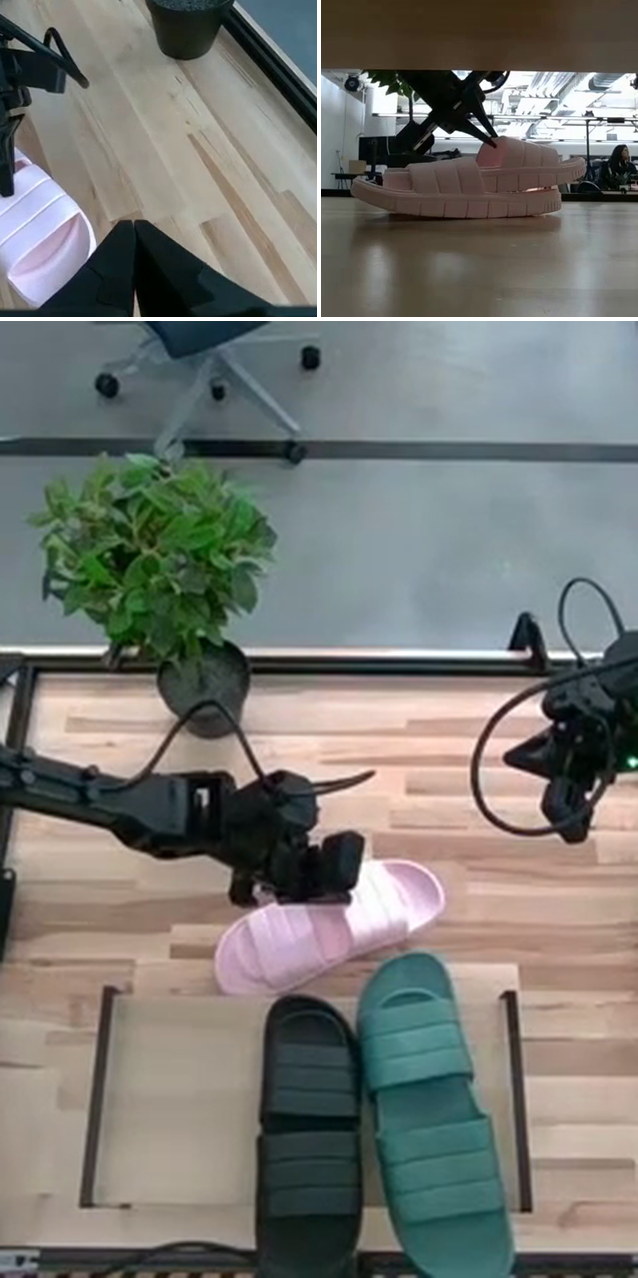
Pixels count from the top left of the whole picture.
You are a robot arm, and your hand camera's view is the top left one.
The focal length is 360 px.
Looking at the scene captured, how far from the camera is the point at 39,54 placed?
293 mm

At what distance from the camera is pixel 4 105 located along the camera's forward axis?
258 mm

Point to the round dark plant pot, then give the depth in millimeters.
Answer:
[190, 15], 463 millimeters

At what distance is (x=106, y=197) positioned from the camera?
0.437 m

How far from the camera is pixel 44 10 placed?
617 mm

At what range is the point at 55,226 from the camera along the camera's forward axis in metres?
0.324

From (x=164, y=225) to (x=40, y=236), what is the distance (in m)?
0.153

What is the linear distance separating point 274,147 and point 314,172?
0.173ft

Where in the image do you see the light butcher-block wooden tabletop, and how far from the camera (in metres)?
(206, 140), 0.481 metres

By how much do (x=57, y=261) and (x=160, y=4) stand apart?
13.32 inches

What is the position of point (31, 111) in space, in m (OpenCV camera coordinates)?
(-0.185, -0.068, 0.504)

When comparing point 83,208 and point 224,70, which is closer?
point 83,208

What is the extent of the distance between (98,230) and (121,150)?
0.371 ft

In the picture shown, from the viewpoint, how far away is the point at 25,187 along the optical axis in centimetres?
33.8

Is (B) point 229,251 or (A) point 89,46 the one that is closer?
(B) point 229,251

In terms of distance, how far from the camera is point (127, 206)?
0.431m

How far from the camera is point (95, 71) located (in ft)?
1.777

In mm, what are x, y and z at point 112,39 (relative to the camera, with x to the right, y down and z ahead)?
(-75, -191, 579)

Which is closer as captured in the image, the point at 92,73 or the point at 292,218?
the point at 292,218
